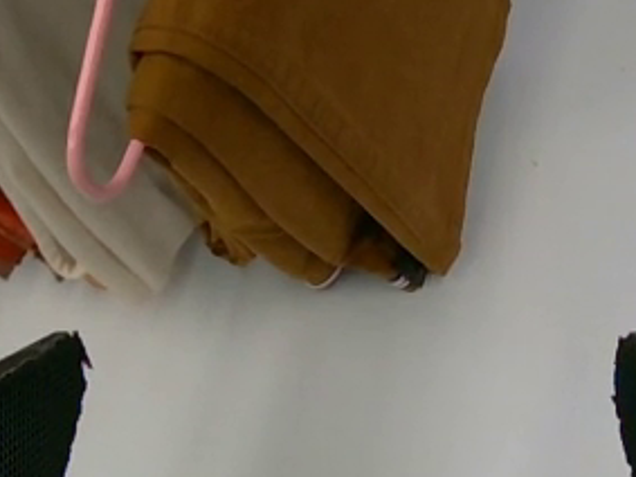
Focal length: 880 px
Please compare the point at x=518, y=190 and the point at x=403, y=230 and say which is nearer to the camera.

point at x=403, y=230

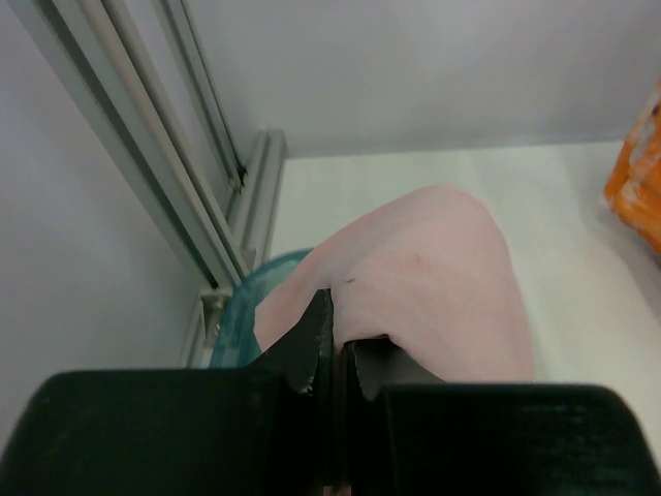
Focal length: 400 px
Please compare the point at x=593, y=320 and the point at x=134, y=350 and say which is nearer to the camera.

point at x=134, y=350

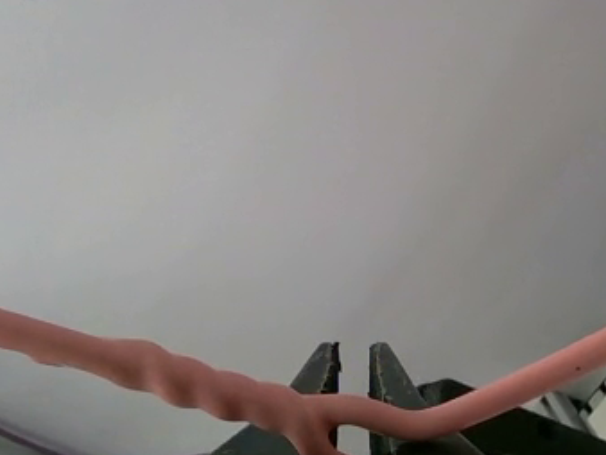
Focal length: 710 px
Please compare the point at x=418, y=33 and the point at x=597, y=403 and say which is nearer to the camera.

point at x=418, y=33

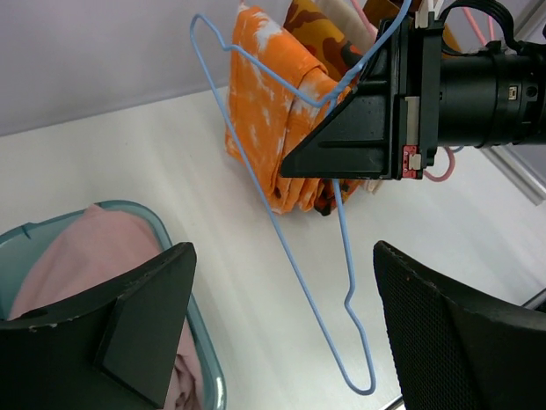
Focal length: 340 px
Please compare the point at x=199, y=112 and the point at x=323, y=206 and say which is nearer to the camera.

point at x=323, y=206

